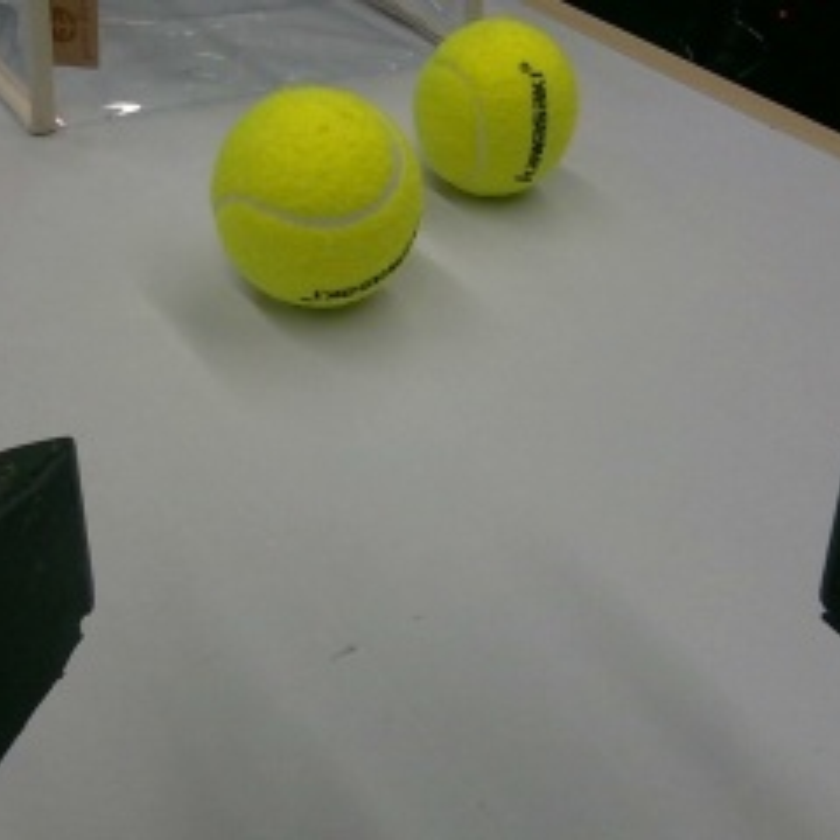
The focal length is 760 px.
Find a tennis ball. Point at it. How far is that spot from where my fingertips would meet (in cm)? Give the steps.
Where the fingertips would meet: at (450, 463), depth ≈ 11.2 cm
Tennis ball: at (316, 180), depth ≈ 20.9 cm
Forward = object depth − fingertip depth = 20.9 − 11.2 = 9.7 cm
Right of the fingertips ≈ -2.9 cm
Down from the fingertips ≈ -7.2 cm
Total distance = √(forward² + right² + down²) = √(9.7² + (-2.9)² + (-7.2)²) = 12.4 cm
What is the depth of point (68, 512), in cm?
7.9
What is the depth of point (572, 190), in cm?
33.6
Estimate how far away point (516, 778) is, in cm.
15.5
